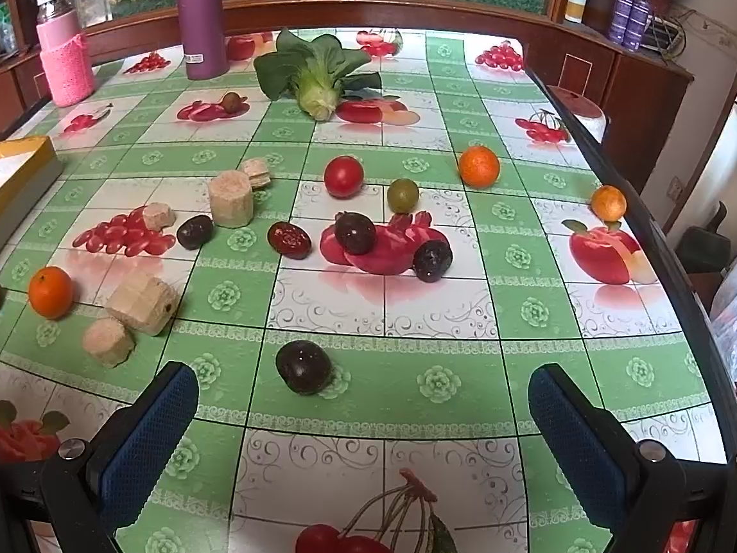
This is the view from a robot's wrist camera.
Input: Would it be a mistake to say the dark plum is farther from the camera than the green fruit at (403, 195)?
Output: yes
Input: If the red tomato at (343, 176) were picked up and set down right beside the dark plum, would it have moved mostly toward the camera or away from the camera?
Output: toward the camera
